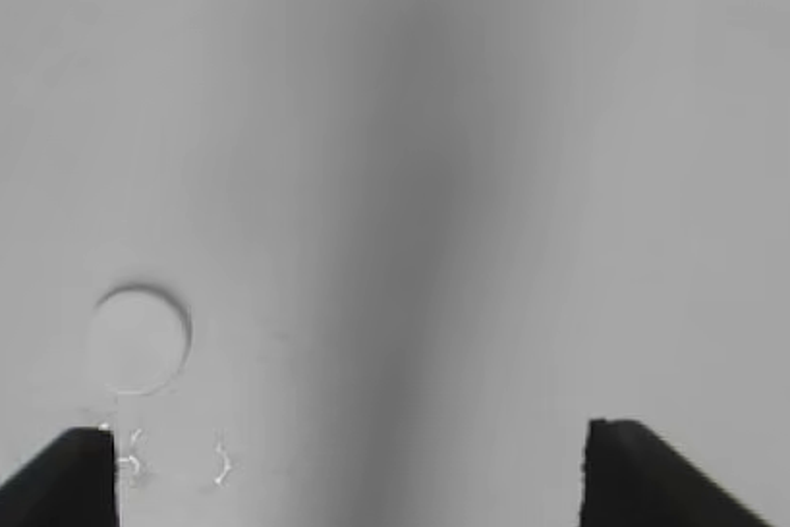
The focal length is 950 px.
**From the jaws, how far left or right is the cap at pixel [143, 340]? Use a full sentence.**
The left/right gap between the gripper fingers and the cap at pixel [143, 340] measures 76mm to the left.

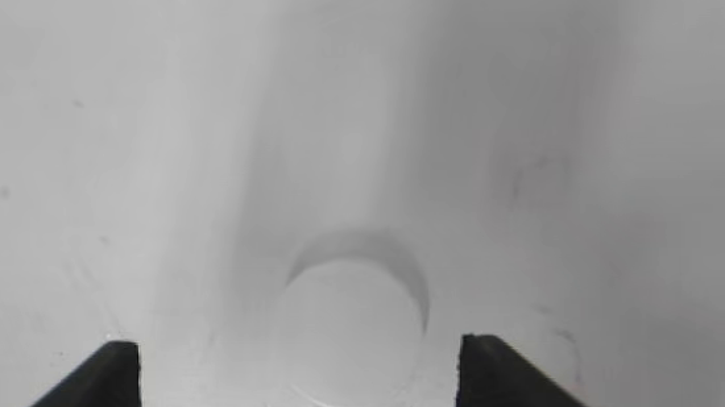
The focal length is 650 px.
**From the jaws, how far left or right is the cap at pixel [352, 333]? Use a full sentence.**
The left/right gap between the gripper fingers and the cap at pixel [352, 333] measures 15mm to the right.

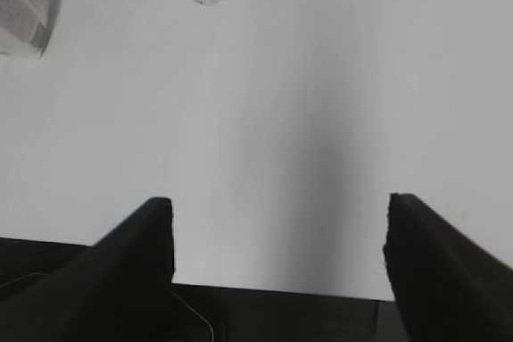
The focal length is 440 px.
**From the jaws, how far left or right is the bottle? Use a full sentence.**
The left/right gap between the gripper fingers and the bottle measures 196mm to the left.

